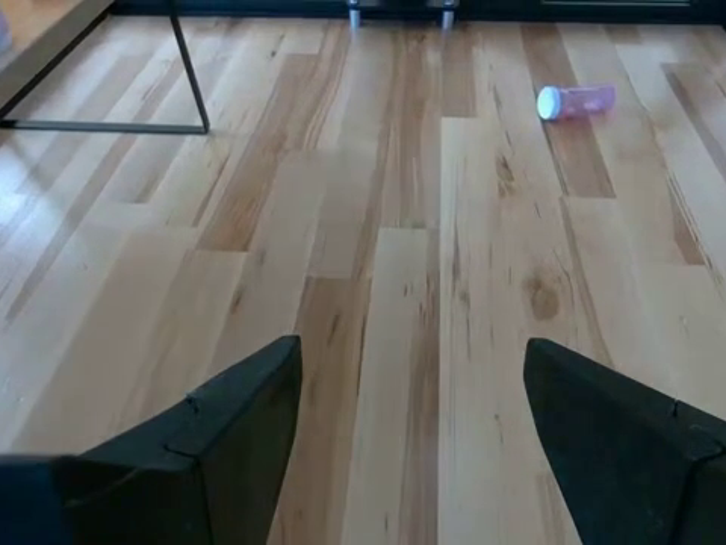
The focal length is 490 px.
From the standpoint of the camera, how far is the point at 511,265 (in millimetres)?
323

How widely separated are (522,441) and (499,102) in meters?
0.32

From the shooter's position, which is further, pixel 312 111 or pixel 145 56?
pixel 145 56

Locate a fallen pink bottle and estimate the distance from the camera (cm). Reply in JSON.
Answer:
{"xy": [577, 102], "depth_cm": 42.1}

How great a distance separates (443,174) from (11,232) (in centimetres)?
32.5

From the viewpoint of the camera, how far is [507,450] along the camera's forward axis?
0.24m

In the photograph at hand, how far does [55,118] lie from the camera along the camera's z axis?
459mm

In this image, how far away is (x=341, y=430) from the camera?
0.838 feet

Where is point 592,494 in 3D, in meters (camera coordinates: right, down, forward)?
(0.038, 0.037, 0.079)

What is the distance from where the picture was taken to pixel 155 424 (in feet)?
0.22

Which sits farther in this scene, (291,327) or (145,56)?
(145,56)

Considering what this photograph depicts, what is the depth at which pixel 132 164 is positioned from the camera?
1.344 feet

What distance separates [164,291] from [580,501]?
0.29 m

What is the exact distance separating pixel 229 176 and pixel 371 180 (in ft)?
0.37

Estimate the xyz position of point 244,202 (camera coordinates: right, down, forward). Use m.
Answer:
(-0.089, -0.053, 0.374)

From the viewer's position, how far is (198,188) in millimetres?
386

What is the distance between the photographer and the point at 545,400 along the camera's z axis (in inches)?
3.72

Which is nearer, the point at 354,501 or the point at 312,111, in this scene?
the point at 354,501
